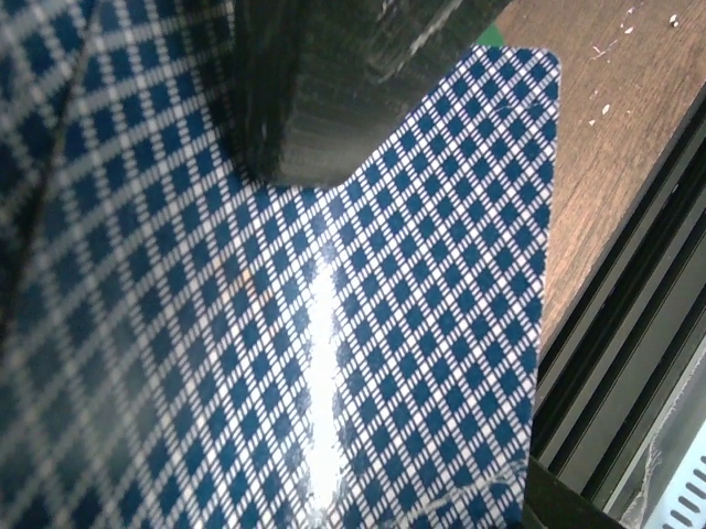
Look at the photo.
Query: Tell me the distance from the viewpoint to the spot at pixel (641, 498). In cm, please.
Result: approx. 29.6 centimetres
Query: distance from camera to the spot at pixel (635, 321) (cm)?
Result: approx. 30.9 centimetres
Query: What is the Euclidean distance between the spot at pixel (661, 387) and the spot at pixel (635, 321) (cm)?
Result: approx. 4.9 centimetres
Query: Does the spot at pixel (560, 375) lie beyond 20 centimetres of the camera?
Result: yep
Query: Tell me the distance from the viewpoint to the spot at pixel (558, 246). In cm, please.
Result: approx. 30.4 centimetres
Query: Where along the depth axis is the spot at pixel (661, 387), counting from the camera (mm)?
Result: approx. 304 millimetres
